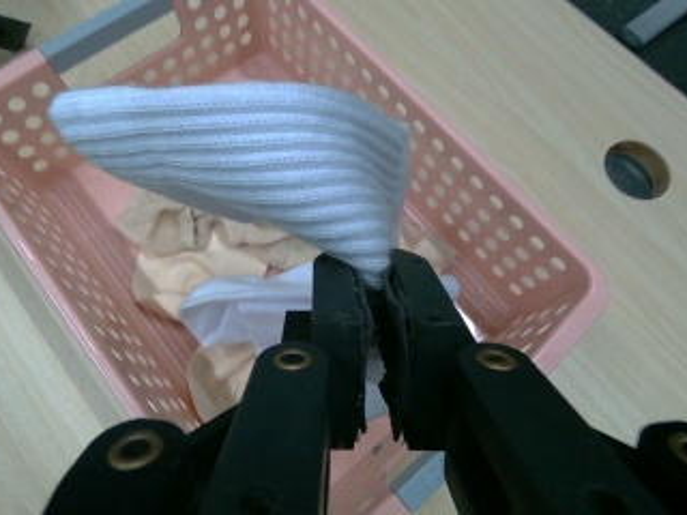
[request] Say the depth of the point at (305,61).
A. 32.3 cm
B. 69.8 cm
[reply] A
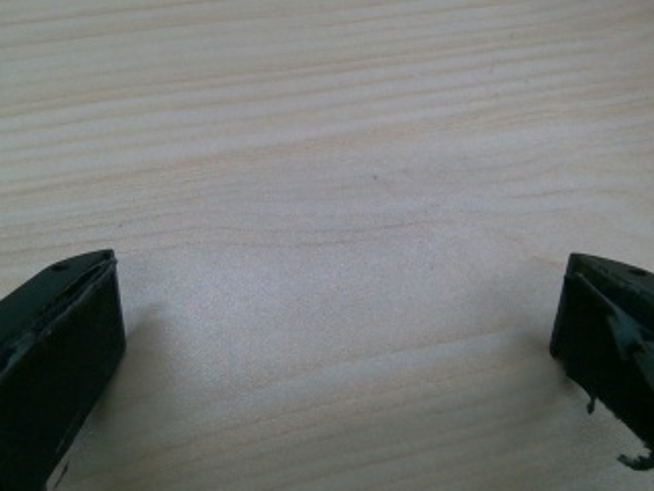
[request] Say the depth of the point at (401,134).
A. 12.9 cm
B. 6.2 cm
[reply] A
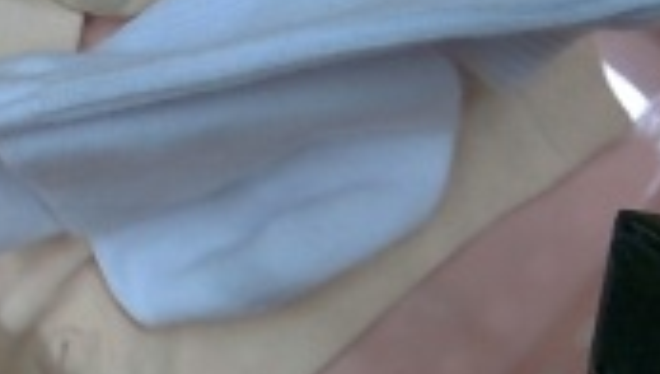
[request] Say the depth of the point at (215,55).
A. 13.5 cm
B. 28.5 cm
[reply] A
